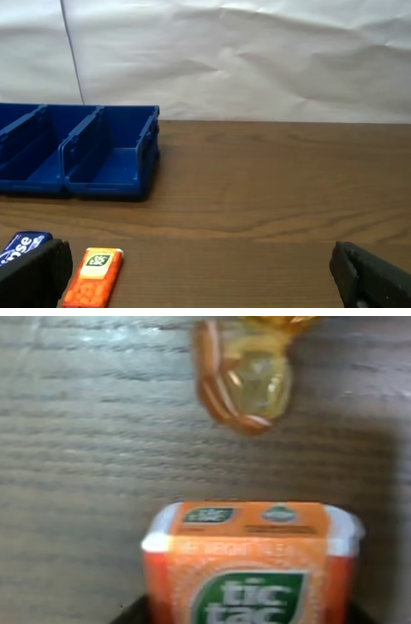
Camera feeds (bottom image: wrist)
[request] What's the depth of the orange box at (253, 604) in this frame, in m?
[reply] 0.075 meters
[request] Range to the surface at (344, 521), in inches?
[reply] 3.0 inches
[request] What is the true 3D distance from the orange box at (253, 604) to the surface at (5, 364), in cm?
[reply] 6.5 centimeters
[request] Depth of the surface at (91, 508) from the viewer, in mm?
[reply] 90 millimeters
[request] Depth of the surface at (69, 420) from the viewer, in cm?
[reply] 8.4 centimeters
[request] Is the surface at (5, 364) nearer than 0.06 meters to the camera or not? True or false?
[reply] false
